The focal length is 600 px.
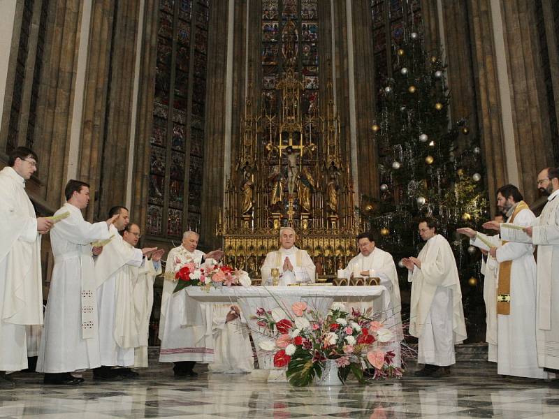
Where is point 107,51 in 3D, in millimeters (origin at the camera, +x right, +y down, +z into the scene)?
(-3360, -3100, 11703)

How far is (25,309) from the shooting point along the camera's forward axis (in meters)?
4.62

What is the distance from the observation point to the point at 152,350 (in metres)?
9.91

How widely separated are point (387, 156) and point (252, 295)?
7848mm

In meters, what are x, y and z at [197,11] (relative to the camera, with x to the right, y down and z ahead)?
(-2.14, -5.16, 15.57)

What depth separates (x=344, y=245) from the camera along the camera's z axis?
11.8 metres

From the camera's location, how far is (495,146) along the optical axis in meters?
10.5

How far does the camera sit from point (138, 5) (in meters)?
13.4

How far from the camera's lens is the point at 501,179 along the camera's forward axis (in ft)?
33.8

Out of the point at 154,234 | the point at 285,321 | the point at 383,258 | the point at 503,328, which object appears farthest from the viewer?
the point at 154,234

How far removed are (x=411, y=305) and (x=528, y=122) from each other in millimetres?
4538

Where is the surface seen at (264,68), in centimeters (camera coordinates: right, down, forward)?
(-40, -374, 1587)

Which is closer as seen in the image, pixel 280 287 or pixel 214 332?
pixel 280 287

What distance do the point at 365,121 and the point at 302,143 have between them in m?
2.42

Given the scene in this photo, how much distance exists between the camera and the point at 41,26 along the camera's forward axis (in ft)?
31.2

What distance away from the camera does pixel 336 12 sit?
1580 cm

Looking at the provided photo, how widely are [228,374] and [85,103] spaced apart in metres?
6.04

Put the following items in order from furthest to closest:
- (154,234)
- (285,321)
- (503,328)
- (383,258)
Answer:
(154,234)
(383,258)
(503,328)
(285,321)

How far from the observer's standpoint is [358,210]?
11727 mm

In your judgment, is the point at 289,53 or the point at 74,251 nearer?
the point at 74,251

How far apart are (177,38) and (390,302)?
35.4 feet

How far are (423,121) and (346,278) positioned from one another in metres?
6.73

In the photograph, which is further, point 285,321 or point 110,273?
point 110,273
